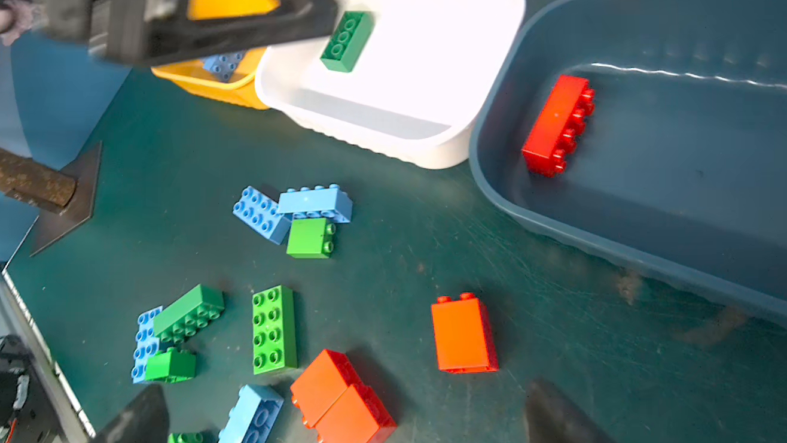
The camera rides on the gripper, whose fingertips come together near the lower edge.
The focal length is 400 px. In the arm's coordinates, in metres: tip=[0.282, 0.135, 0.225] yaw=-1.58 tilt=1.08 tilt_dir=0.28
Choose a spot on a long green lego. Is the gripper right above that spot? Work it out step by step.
Long green lego: pixel (196, 310)
Going straight down, the gripper lands at: (488, 420)
Gap right in the picture ~ -0.251 m
Gap up in the picture ~ 0.090 m
Picture right, in the arm's axes = (cos(yaw), sin(yaw)) = (cos(-1.58), sin(-1.58)) = (-0.009, -1.000)
Picture up, in the arm's axes = (-sin(yaw), cos(yaw)) = (1.000, -0.009)
Move = gap right * picture right + gap up * picture up = -0.251 * (-0.009, -1.000) + 0.090 * (1.000, -0.009) = (0.092, 0.250) m
Target = tip + move = (0.282, 0.135) + (0.092, 0.250) = (0.374, 0.385) m
Distance to move = sqrt(0.092**2 + 0.250**2) = 0.266 m
Lined up (within 0.02 m)? 0.266 >= 0.02, so no
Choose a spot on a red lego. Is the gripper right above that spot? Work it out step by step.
Red lego: pixel (558, 125)
Going straight down, the gripper lands at: (488, 420)
Gap right in the picture ~ 0.085 m
Gap up in the picture ~ 0.166 m
Picture right, in the arm's axes = (cos(yaw), sin(yaw)) = (cos(-1.58), sin(-1.58)) = (-0.009, -1.000)
Picture up, in the arm's axes = (-sin(yaw), cos(yaw)) = (1.000, -0.009)
Move = gap right * picture right + gap up * picture up = 0.085 * (-0.009, -1.000) + 0.166 * (1.000, -0.009) = (0.165, -0.086) m
Target = tip + move = (0.282, 0.135) + (0.165, -0.086) = (0.447, 0.049) m
Distance to move = sqrt(0.165**2 + (-0.086)**2) = 0.186 m
Lined up (within 0.02 m)? 0.186 >= 0.02, so no
